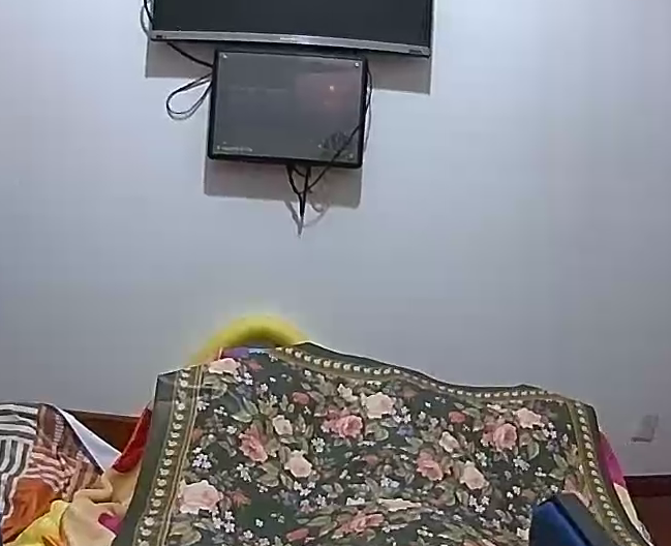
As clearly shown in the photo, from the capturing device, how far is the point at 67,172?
1627 millimetres

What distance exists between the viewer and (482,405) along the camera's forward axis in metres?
1.023

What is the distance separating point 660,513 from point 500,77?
1.464 m

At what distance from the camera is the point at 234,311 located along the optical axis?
1726mm

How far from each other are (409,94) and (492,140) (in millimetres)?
260

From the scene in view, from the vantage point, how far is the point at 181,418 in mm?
844

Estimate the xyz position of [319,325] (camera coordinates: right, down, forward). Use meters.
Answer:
(-0.042, 0.143, 1.751)

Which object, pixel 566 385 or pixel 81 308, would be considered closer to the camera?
pixel 81 308

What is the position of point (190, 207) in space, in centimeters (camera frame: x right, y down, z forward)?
(-38.5, -17.9, 167.1)

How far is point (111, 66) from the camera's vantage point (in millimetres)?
1595

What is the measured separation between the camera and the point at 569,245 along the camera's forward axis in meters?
1.763

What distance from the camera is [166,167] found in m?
1.649

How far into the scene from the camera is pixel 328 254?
1.719m

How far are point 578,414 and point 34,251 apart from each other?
1.445 m

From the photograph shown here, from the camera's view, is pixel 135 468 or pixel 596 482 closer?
pixel 135 468

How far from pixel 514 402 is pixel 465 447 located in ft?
0.594

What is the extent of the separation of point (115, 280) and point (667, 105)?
5.642ft

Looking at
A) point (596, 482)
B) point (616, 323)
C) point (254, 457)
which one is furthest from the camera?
point (616, 323)

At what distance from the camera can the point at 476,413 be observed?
1.008m

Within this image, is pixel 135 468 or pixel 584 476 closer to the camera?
pixel 135 468

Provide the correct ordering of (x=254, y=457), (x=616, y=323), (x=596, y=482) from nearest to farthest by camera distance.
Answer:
(x=254, y=457)
(x=596, y=482)
(x=616, y=323)

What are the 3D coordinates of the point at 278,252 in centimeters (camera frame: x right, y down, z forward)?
(-15.2, -5.5, 171.0)

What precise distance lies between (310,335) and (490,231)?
1.903 feet
